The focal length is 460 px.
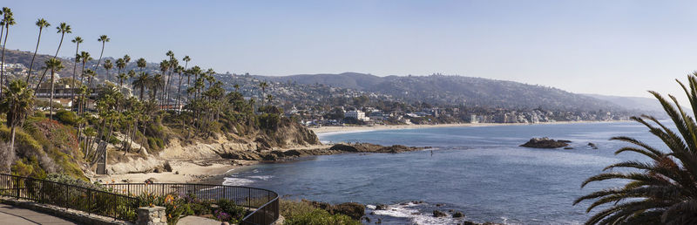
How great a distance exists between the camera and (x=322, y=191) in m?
49.0

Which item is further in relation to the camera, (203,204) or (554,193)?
(554,193)

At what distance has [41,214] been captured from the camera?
1797 cm

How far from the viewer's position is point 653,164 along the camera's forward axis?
12.5m

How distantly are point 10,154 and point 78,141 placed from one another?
848 inches

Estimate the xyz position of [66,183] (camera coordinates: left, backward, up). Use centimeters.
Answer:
(1179, -1931, -297)

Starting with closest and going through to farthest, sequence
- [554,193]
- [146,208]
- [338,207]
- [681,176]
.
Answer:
[681,176], [146,208], [338,207], [554,193]

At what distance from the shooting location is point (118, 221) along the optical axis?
16328mm

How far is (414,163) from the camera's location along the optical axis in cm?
7706

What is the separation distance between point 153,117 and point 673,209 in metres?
75.6

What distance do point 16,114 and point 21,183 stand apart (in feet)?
24.4

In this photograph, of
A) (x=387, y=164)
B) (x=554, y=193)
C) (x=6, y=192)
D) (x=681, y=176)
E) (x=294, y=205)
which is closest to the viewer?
(x=681, y=176)

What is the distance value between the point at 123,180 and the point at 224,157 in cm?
3286

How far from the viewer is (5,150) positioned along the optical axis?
28.5 metres

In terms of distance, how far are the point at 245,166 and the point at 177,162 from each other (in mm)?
9693

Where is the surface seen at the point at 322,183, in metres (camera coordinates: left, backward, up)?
(3.02, -54.16, -8.33)

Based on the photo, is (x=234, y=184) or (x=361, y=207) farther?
(x=234, y=184)

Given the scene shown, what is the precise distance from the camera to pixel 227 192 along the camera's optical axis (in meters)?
38.8

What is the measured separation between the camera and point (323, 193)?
47.9 metres

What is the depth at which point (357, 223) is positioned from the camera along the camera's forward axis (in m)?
18.8

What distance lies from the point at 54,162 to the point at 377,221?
23992mm

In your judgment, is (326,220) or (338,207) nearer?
(326,220)

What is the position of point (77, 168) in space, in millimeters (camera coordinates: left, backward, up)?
(21847, -37281, -4538)
